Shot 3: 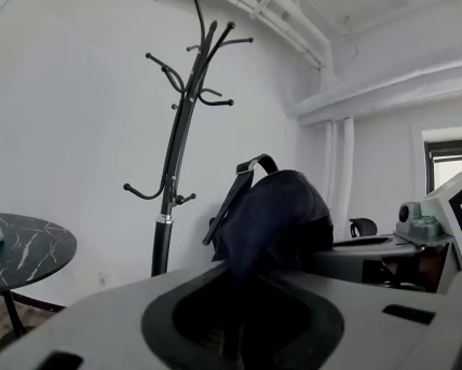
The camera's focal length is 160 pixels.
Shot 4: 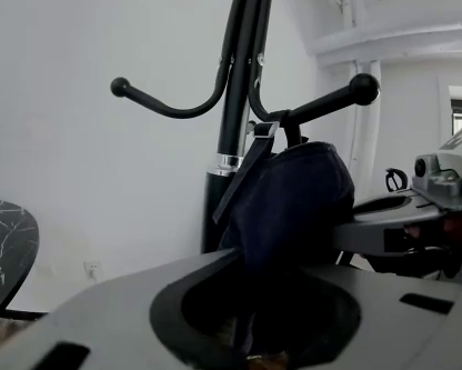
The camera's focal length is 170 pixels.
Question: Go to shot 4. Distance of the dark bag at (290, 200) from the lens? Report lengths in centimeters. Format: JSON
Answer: {"result_cm": 9.5}

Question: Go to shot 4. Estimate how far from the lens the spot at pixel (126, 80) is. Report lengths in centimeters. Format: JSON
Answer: {"result_cm": 14.2}

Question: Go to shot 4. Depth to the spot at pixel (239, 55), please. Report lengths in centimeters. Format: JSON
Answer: {"result_cm": 15.1}

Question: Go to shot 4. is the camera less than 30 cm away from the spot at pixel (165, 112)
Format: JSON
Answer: {"result": true}

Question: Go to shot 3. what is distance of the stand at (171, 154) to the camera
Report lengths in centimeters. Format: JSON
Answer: {"result_cm": 45.4}

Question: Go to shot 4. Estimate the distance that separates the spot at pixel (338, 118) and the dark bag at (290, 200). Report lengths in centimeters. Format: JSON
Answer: {"result_cm": 166.0}

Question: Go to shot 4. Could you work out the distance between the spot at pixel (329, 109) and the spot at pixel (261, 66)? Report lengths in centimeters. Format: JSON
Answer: {"result_cm": 9.9}

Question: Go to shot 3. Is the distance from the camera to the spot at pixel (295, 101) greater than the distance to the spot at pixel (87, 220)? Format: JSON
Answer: {"result": true}

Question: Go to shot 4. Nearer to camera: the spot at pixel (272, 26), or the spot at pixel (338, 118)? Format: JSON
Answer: {"result": "spot at pixel (272, 26)"}

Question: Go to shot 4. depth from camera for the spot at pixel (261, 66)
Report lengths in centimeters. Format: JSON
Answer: {"result_cm": 15.2}

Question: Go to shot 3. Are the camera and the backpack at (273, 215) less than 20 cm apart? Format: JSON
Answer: {"result": true}

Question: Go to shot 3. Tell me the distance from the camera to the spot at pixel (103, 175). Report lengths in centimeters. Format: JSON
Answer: {"result_cm": 86.3}

